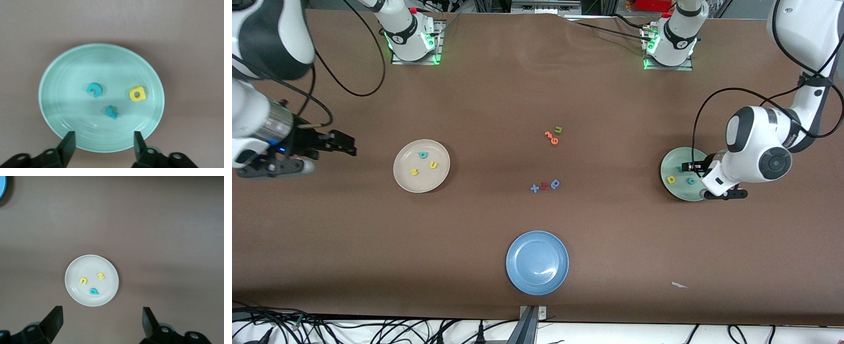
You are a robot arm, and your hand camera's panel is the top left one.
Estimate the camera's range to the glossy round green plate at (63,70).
Approx. 20.8 cm
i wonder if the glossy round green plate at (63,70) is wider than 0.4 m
Nope
